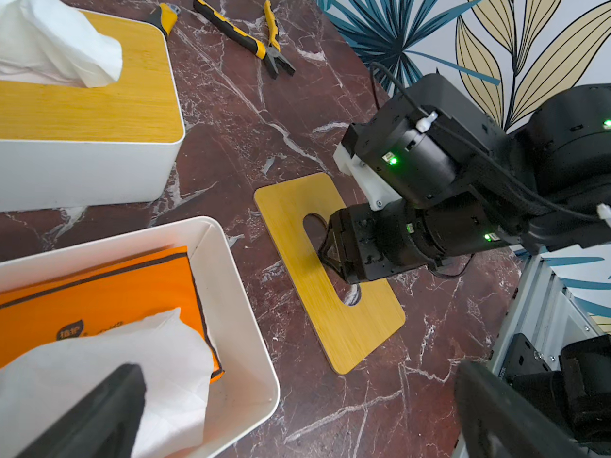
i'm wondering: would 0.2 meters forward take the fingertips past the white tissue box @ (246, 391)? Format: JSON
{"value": true}

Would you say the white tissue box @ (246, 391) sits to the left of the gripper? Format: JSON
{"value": true}

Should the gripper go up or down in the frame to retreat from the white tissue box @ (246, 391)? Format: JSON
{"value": "up"}

